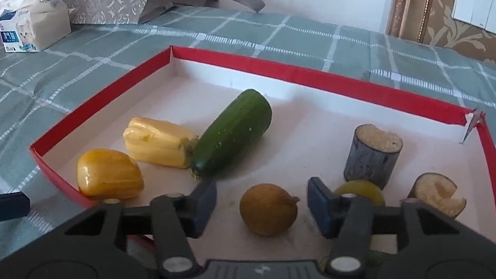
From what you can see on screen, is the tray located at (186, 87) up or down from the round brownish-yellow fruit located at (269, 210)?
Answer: up
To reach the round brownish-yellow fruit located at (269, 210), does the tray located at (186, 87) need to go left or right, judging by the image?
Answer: right
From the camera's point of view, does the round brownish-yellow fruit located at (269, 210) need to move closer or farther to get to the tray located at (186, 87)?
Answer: farther
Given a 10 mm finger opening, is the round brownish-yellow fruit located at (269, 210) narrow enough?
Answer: no
